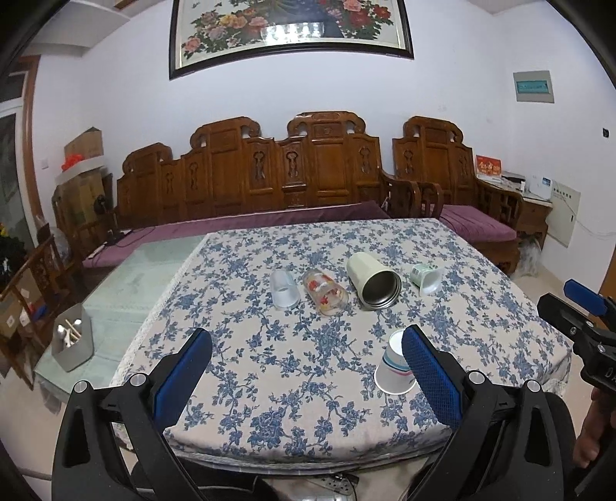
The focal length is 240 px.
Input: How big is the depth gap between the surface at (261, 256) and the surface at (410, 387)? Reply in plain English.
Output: It's 0.42 meters farther away.
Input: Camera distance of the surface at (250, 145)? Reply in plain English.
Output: Approximately 1.44 meters.
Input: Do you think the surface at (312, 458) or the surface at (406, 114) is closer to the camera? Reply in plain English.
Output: The surface at (312, 458) is nearer the lens.
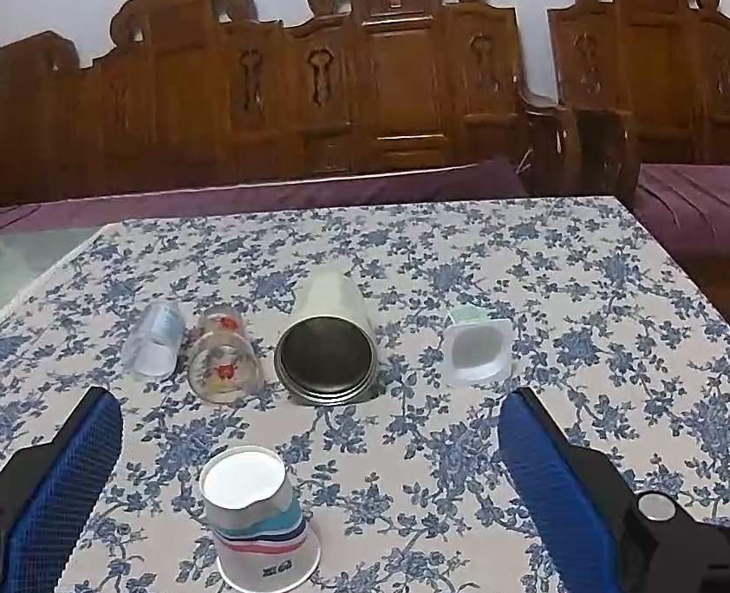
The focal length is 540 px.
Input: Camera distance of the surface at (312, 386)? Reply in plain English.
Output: Approximately 0.48 meters.
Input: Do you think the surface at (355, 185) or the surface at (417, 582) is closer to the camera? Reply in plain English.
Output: The surface at (417, 582) is nearer the lens.
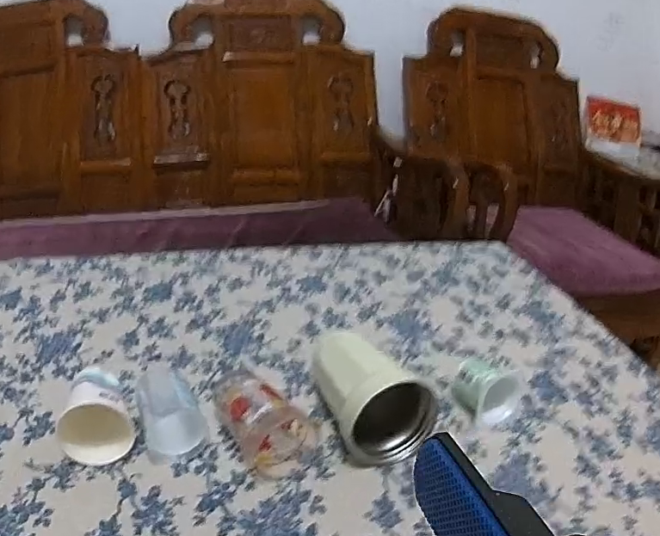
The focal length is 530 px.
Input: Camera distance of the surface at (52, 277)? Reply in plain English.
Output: Approximately 0.78 meters.
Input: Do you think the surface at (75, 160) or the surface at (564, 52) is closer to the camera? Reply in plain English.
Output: The surface at (75, 160) is nearer the lens.
